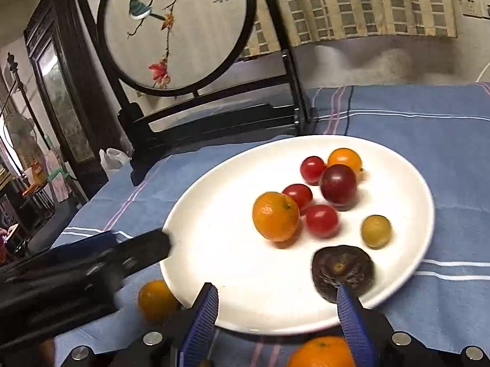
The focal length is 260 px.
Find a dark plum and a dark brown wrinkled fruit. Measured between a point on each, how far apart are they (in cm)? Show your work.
Dark plum: pixel (339, 184), depth ≈ 23.0 cm
Dark brown wrinkled fruit: pixel (342, 271), depth ≈ 16.9 cm
Gap in the image plane ≈ 6.8 cm
Depth gap = 23.0 − 16.9 = 6.1 cm
Total distance = √(gap in the image plane² + depth gap²) = √(6.8² + 6.1²) = 9.1 cm
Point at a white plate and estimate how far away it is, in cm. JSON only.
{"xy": [226, 247], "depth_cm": 25.1}
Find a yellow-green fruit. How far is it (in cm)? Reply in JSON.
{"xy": [376, 231], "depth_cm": 19.3}
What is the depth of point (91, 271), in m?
0.084
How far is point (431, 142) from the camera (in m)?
0.299
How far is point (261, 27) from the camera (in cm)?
71.8
